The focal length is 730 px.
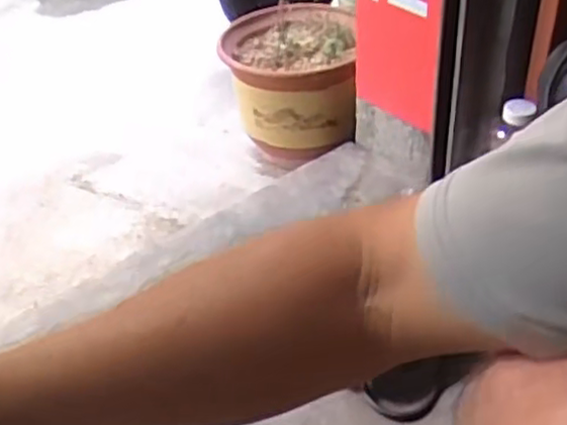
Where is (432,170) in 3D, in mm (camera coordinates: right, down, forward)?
(243, -70, 1194)

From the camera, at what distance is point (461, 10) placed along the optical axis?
1048 mm

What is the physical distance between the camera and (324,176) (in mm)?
1252

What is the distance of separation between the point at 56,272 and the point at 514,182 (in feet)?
3.141

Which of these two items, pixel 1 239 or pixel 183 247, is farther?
pixel 1 239

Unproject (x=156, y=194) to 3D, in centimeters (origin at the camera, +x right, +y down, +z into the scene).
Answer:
(-24.7, -3.5, 140.4)

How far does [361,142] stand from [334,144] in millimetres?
98

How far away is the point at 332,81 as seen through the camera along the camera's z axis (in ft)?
4.354

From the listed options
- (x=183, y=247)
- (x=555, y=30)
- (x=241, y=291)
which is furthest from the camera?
(x=183, y=247)

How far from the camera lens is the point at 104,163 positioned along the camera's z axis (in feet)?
5.123

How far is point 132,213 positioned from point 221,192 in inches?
7.06

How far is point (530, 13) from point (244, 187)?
0.602 metres

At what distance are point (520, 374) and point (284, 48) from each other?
1.192m

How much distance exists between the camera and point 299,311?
37.3 centimetres

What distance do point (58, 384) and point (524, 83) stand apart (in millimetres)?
893

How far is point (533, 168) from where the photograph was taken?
29.8 cm

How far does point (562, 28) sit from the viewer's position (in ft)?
3.410

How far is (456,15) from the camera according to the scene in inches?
41.51

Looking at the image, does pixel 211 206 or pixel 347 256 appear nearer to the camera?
pixel 347 256

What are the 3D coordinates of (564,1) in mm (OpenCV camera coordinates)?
(392, -295, 1013)

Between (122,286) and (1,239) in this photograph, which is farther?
(1,239)

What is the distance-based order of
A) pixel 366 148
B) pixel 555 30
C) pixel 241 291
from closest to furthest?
pixel 241 291 < pixel 555 30 < pixel 366 148

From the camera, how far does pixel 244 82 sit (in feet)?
4.189
